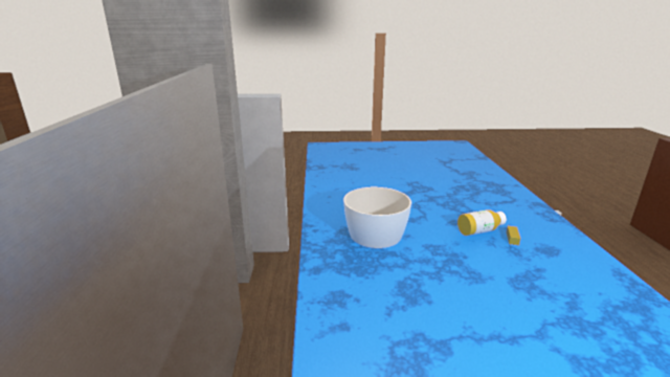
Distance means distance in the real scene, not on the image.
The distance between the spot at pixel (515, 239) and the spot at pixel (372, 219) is 31.9 centimeters.
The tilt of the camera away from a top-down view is 67°.
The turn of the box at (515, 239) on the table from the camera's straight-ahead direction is 15°.
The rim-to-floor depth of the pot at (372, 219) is 8.1 centimeters.
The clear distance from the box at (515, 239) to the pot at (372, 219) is 22.0 centimeters.
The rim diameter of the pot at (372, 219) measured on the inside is 14.1 centimeters.
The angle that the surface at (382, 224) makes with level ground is 84°.
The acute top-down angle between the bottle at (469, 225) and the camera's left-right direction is 20°.
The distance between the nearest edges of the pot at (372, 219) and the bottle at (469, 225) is 12.2 centimeters.
